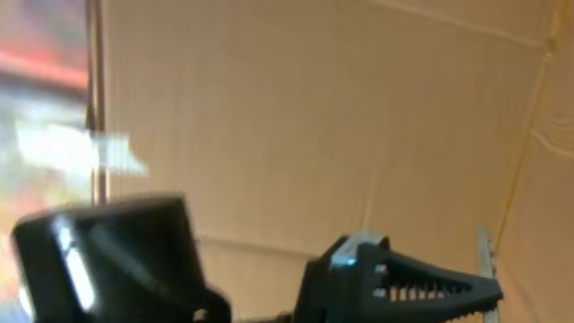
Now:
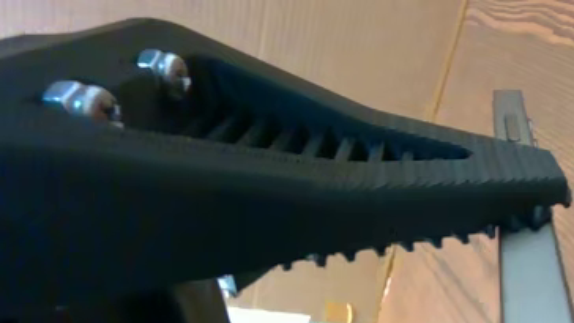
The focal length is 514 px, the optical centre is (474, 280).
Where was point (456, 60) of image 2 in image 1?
[522, 170]
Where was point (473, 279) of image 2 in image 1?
out of view
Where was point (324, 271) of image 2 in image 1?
out of view
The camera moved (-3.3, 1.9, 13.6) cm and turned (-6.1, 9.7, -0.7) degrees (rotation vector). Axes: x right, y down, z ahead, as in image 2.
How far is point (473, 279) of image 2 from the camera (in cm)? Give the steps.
Same point in image 1: out of view, so can't triangulate
Depth by eye ≈ 49.6 cm
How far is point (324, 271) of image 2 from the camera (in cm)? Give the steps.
Same point in image 1: out of view, so can't triangulate
Depth by eye ≈ 74.7 cm
